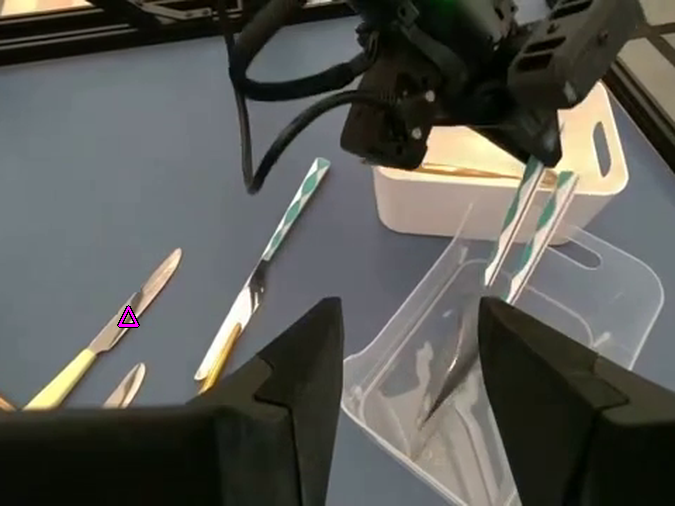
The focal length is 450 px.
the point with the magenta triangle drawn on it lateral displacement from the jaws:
left by 20.1 centimetres
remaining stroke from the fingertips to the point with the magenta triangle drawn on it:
22.9 centimetres
